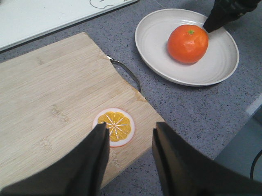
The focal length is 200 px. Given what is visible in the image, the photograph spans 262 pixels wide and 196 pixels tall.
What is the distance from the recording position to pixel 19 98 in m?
0.29

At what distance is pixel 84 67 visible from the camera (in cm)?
33.3

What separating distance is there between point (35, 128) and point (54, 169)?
0.725 ft

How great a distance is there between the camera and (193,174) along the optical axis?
0.218 ft

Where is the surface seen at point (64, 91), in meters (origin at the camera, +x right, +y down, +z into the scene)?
(-0.101, 0.004, 0.303)

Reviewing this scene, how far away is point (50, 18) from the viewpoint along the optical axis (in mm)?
405

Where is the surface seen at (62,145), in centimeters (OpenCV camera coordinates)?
(-8.8, 7.3, 25.9)

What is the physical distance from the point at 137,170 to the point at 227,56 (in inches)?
11.27

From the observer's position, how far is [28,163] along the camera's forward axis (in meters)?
0.24

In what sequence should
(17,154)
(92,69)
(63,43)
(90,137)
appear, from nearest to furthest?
1. (90,137)
2. (17,154)
3. (92,69)
4. (63,43)

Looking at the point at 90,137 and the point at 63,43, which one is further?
the point at 63,43

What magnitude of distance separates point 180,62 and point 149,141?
0.18 metres

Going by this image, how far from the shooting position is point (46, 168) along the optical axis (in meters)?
0.07

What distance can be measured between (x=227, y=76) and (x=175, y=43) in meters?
0.11

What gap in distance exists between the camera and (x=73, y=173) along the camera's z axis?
0.07 metres

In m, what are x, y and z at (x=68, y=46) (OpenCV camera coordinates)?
(-0.110, -0.075, 0.354)

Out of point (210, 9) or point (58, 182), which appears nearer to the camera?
point (58, 182)

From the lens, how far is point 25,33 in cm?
37.5

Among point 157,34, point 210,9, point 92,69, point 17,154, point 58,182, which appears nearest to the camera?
point 58,182

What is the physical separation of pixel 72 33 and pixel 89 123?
20.2 cm

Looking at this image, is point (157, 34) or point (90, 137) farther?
point (157, 34)

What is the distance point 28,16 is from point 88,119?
26.5 centimetres

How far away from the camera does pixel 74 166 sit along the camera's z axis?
72 millimetres
